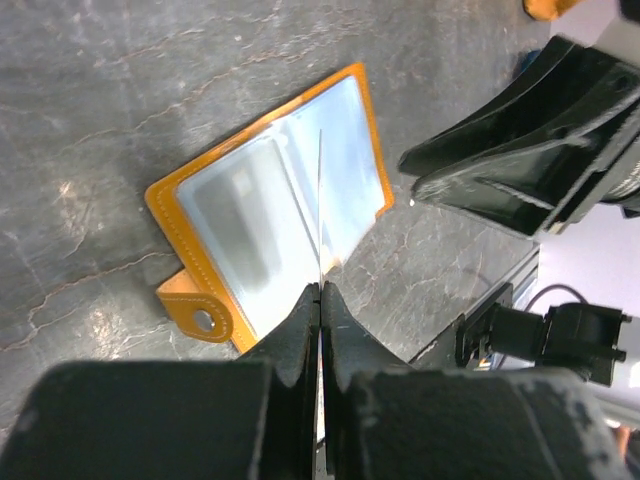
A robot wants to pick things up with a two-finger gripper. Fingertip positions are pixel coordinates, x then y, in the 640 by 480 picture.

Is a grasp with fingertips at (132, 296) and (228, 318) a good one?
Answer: Yes

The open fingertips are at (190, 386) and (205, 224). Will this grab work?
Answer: Yes

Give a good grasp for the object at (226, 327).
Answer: [[151, 333], [211, 289]]

